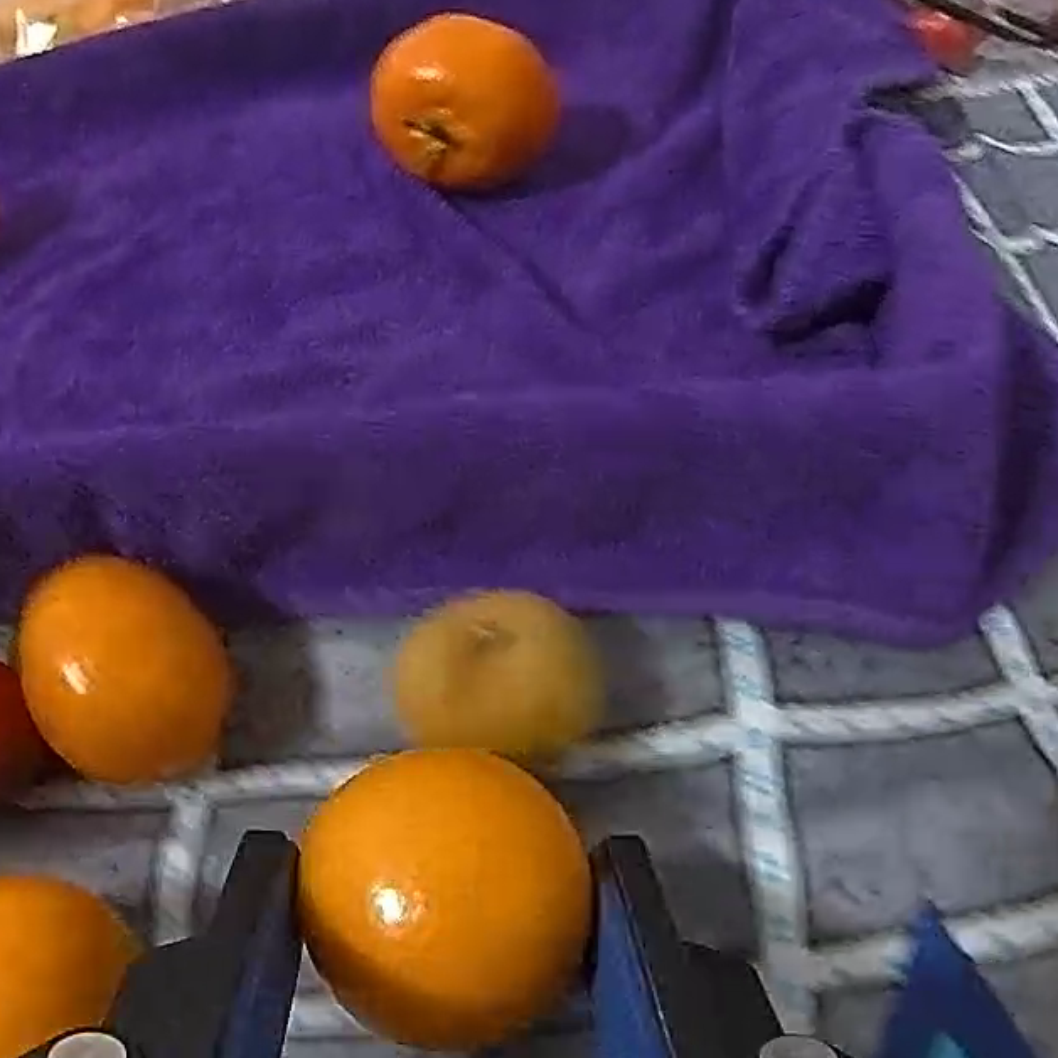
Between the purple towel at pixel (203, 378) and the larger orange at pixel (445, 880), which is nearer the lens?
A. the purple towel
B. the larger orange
B. the larger orange
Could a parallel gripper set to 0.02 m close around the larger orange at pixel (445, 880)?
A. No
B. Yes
A. No
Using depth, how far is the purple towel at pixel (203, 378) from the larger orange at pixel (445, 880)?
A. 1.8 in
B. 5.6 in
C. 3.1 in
B. 5.6 in
